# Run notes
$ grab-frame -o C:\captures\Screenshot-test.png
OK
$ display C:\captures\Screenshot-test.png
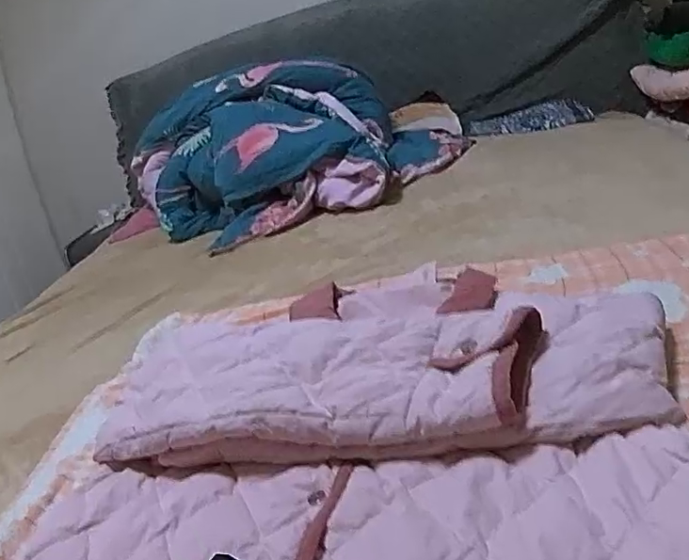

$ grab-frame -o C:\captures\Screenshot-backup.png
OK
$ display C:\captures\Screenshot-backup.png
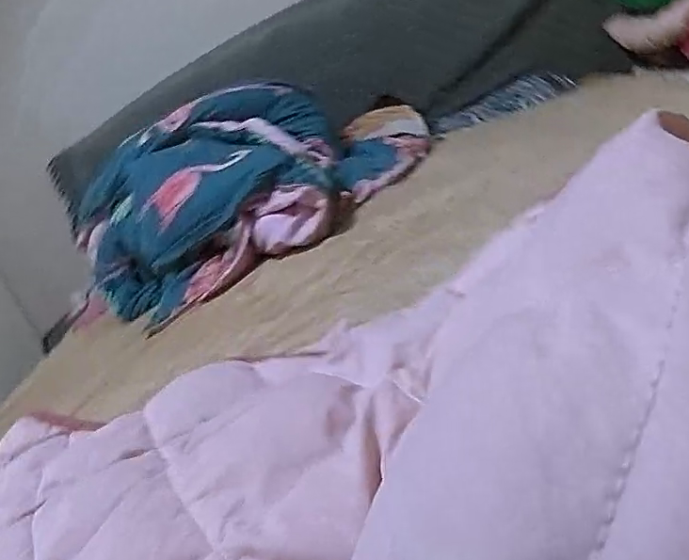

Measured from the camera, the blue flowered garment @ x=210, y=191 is 1.12 meters away.
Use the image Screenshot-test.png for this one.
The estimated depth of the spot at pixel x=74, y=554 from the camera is 0.40 meters.
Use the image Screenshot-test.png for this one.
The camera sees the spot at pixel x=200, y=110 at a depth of 1.72 meters.
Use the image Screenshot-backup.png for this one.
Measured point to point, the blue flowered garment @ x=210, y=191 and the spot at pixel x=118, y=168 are 0.60 meters apart.
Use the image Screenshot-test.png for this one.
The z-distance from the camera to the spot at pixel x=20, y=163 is 2.73 meters.
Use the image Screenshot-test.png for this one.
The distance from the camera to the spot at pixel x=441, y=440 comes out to 0.39 meters.
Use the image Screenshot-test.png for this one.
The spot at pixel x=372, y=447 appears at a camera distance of 0.41 meters.
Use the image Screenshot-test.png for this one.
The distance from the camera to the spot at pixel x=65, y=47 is 2.52 meters.
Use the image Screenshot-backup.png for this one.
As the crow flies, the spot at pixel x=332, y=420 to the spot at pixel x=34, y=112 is 2.73 meters.
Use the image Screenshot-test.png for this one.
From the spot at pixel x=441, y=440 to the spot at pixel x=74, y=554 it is 0.32 meters.
